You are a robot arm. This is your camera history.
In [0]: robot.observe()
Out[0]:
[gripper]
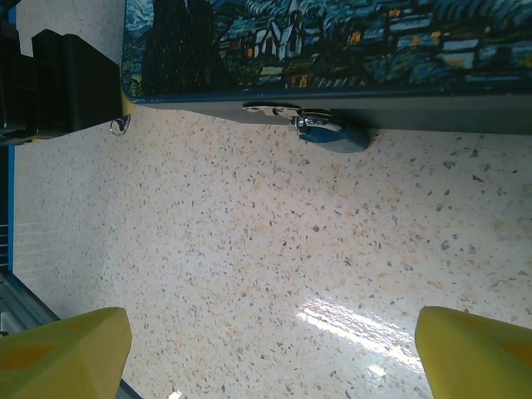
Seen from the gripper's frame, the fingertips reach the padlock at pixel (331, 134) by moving 3cm right, 4cm up and 7cm forward.
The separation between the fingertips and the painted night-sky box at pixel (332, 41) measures 8cm.
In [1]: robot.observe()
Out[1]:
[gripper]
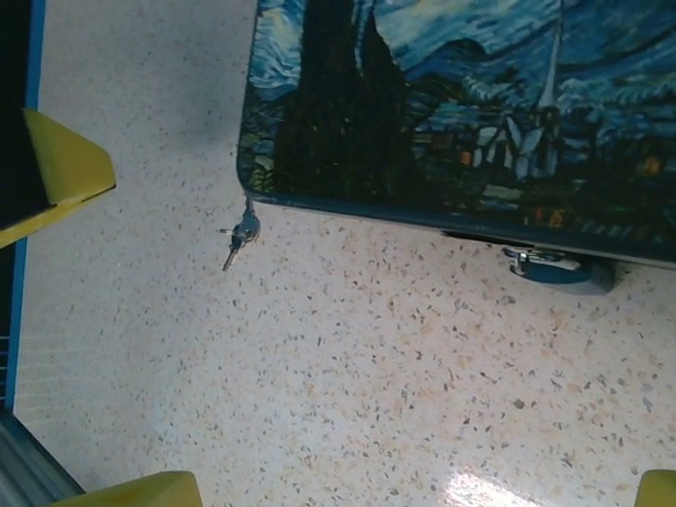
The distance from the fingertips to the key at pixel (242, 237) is 22cm.
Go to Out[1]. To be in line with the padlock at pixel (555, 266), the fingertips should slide 4cm right.
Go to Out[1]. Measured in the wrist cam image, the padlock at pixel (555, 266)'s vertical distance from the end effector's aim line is 2cm up.
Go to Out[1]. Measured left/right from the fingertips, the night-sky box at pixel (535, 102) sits 2cm right.
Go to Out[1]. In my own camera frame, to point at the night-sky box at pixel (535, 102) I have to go up.
